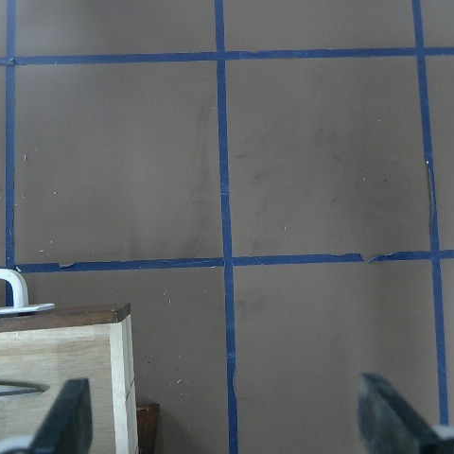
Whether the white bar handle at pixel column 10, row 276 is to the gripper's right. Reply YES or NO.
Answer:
NO
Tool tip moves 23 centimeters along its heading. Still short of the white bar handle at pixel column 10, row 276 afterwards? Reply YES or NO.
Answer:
YES
